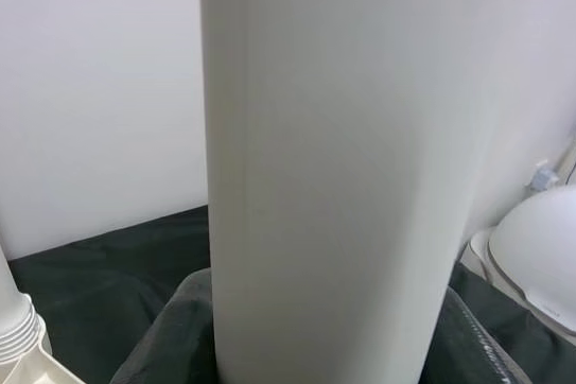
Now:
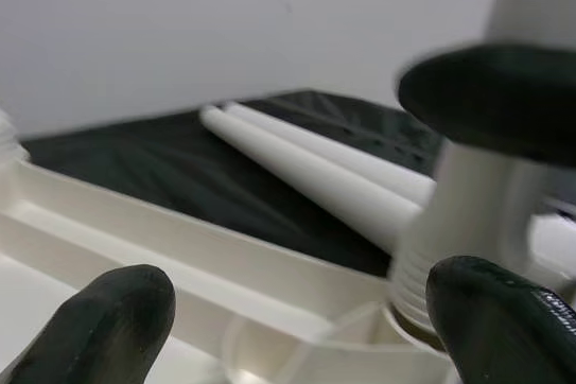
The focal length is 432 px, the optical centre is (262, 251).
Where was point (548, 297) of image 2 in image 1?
on the gripper
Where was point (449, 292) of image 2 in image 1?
on the gripper
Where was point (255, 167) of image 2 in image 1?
hidden
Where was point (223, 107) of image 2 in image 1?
hidden
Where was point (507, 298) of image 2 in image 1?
on the gripper
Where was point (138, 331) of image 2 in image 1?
on the gripper
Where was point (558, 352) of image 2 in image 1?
on the gripper
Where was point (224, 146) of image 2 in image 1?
hidden
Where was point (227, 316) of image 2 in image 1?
out of view
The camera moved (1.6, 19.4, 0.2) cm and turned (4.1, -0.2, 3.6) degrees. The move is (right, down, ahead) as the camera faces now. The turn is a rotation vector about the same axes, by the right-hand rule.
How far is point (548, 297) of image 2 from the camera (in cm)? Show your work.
In image 1: it moves with the camera, so can't triangulate
Estimated depth ≈ 7.1 cm
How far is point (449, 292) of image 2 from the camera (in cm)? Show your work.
In image 1: it moves with the camera, so can't triangulate
Estimated depth ≈ 9.2 cm
